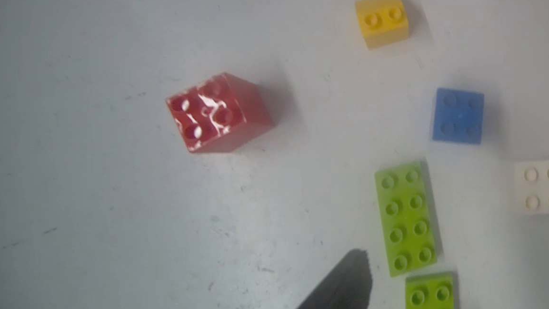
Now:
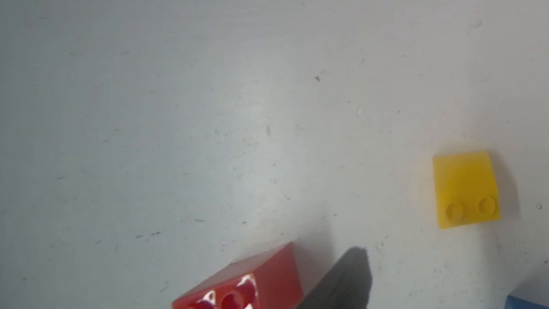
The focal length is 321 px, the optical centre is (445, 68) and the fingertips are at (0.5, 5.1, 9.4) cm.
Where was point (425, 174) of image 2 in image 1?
[351, 16]
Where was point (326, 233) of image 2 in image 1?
[282, 75]
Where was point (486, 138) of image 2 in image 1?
out of view
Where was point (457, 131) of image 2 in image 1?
out of view
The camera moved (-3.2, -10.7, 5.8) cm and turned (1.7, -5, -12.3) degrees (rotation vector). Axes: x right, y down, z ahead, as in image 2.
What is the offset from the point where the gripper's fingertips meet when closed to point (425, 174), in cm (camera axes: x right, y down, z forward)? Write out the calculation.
In image 1: (351, 16)
Lens distortion: small
Without the rotation = (351, 16) rotated by (-1.7, 5, 12.3) degrees = (393, 11)
Disparity in y = 11 - 174 = -163 px
Pixels from centre = 11 - 68 = -57 px
Depth = (focal length * move down - pixels from centre * move ahead) / disparity = (321 * (-10.7) - (-57) * 5.8) / (-163) = (-3434.7 - (-330.6)) / (-163) = -3104.1 / (-163) = 19.0 cm
Right of the camera ≈ -1.2 cm
Down from the camera ≈ 5.8 cm
From the fingertips = (right, down, depth) - fingertips = (-1.2, 5.8, 19.0) - (0.5, 5.1, 9.4) = (-1.7, 0.7, 9.6) cm
If I closed now, would that point be between the fingertips? no
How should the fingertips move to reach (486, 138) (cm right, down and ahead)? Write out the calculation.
In image 1: out of view, so can't triangulate
Estimated depth ≈ 19.2 cm
Right of the camera ≈ 2.5 cm
Down from the camera ≈ 3.9 cm
From the fingertips = (right, down, depth) - fingertips = (2.5, 3.9, 19.2) - (0.5, 5.1, 9.4) = (2.0, -1.2, 9.8) cm
If I closed now, would that point be between the fingertips? no
